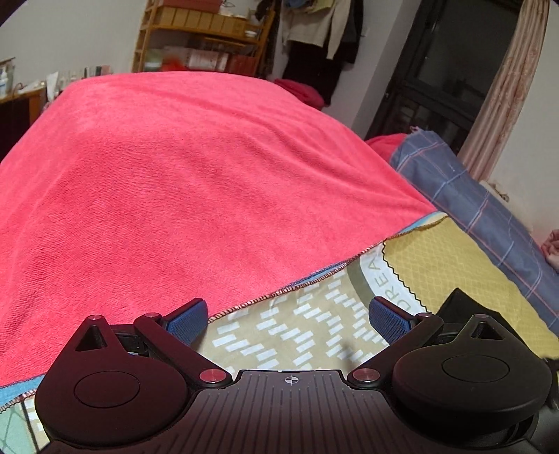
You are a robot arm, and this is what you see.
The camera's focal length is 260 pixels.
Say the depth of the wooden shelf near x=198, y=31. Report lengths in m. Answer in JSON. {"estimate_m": 0.97}
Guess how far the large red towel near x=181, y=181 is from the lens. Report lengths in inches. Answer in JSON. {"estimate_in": 8}
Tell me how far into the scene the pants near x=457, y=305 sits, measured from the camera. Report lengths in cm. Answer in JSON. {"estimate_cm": 25}
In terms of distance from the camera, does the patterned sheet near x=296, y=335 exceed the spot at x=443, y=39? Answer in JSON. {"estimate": false}
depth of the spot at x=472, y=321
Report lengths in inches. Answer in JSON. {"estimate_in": 3}
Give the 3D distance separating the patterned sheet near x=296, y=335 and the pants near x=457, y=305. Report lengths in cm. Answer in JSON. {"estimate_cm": 21}
